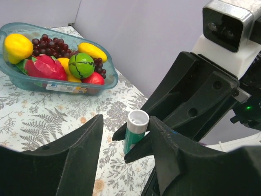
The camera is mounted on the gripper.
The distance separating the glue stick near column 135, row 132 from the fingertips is 0.015 m.
